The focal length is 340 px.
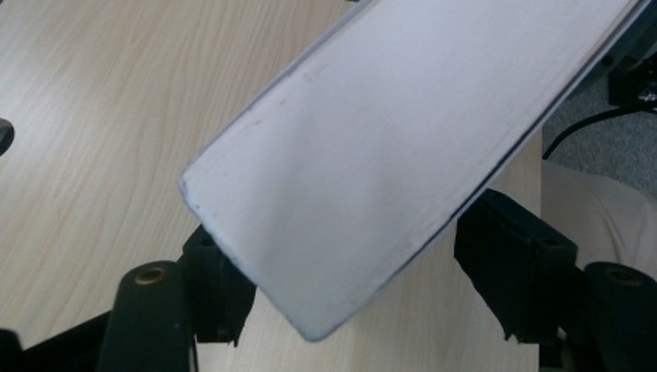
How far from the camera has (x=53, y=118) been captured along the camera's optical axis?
0.328m

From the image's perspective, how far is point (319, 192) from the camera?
0.289 ft

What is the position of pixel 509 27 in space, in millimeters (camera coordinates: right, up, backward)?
(57, 51, -106)

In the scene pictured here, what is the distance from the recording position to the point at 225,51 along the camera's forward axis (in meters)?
0.357

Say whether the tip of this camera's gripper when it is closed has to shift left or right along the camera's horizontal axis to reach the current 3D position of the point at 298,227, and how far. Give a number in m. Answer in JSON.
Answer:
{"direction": "left", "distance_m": 0.017}

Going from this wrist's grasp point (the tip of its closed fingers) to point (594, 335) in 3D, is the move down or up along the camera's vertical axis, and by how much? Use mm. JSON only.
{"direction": "down", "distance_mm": 18}

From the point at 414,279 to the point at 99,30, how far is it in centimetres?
41.7

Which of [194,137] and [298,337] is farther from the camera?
[194,137]

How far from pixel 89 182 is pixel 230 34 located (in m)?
0.205

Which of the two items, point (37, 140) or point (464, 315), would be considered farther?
point (37, 140)

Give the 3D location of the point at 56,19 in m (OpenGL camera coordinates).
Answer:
(-0.304, 0.186, -0.372)

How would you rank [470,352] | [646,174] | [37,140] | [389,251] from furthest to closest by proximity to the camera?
[646,174] > [37,140] > [470,352] > [389,251]

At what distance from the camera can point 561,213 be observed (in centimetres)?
37.0

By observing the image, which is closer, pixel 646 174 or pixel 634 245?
pixel 634 245

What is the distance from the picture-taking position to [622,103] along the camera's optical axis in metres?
1.120

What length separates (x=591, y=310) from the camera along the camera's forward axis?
59mm

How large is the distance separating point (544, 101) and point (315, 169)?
2.75 inches

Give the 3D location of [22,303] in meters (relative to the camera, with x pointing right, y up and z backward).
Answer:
(-0.247, -0.094, -0.269)

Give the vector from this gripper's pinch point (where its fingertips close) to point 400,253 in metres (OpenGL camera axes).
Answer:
(0.008, -0.009, 0.030)

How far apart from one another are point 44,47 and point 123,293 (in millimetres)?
431

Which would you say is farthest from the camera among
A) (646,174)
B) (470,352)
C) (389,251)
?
(646,174)

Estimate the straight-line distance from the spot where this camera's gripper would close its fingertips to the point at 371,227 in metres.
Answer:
0.028

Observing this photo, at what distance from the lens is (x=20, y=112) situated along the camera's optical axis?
0.331 meters

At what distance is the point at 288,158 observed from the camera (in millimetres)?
90

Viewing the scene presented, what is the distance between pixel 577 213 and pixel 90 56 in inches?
21.85

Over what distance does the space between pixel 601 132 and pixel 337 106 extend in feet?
4.444

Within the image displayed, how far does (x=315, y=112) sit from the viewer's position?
3.62 inches
